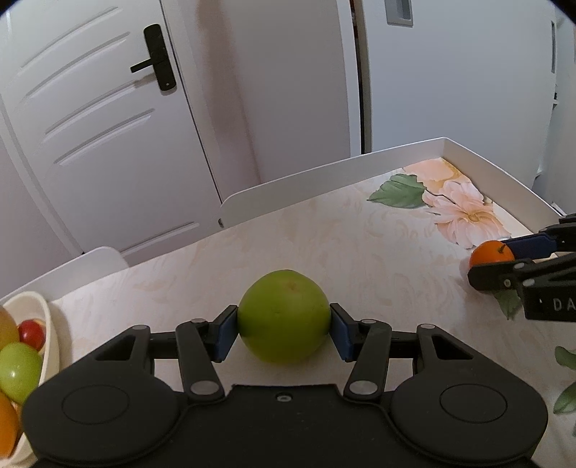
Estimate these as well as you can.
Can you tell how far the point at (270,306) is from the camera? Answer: 12.1 cm
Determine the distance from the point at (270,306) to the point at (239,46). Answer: 78.5 cm
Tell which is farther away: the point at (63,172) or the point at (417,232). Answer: the point at (63,172)
